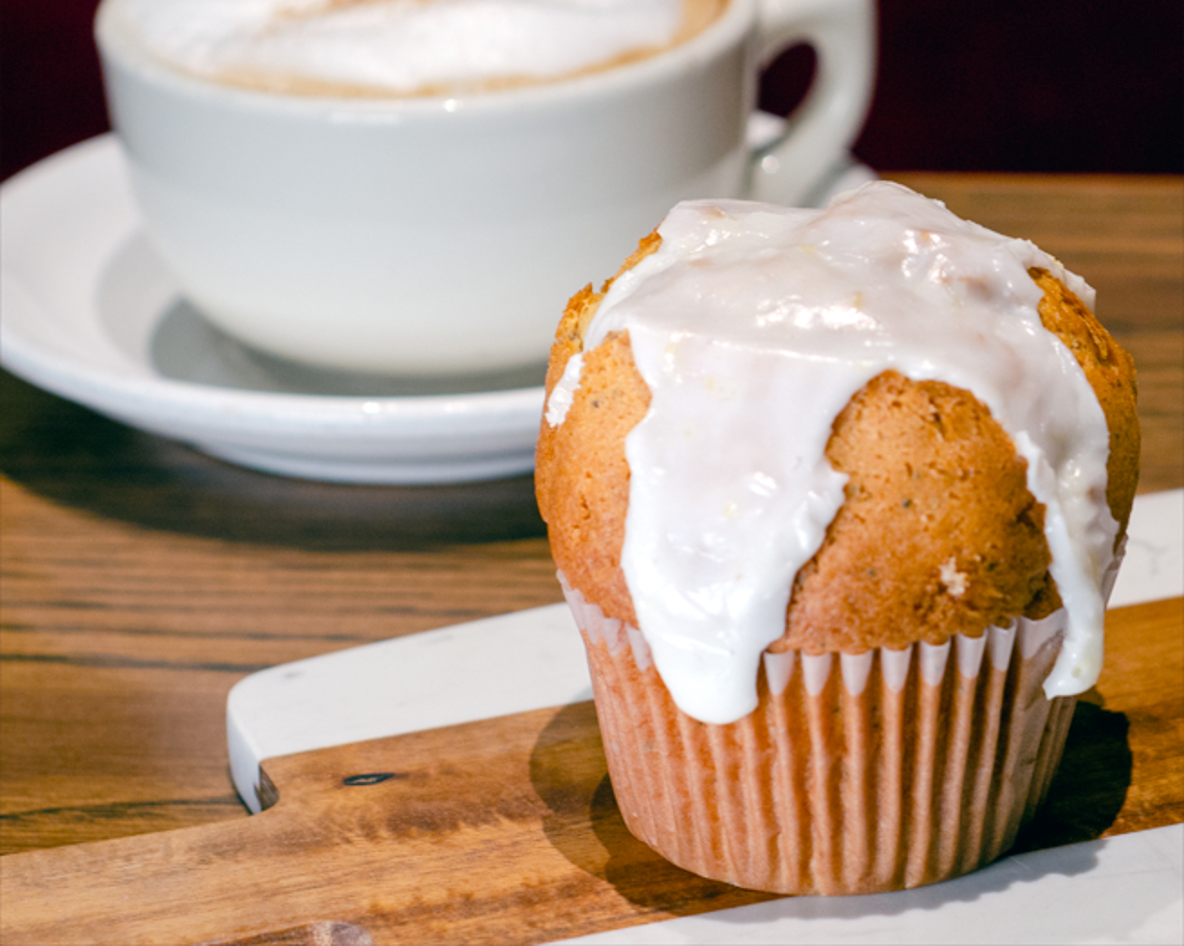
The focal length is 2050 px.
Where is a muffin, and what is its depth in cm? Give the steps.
Position in the image: (834, 535)
Edge pixels: (829, 892), (840, 199)
Size in pixels = √((840 - 829)² + (892 - 199)²) = 693 px
Real size ≈ 8.6 cm
Depth = focal length · real size / size in pixels = 2050 · 8.6 / 693 = 25.4 cm
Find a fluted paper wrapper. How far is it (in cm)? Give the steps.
Position in the image: (838, 760)
Edge pixels: (610, 768), (1062, 750)
Size in pixels = √((1062 - 610)² + (768 - 750)²) = 452 px
Real size ≈ 5.9 cm
Depth = focal length · real size / size in pixels = 2050 · 5.9 / 452 = 26.8 cm
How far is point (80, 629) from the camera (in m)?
0.348
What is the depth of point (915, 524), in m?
0.247
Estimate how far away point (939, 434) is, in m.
0.248
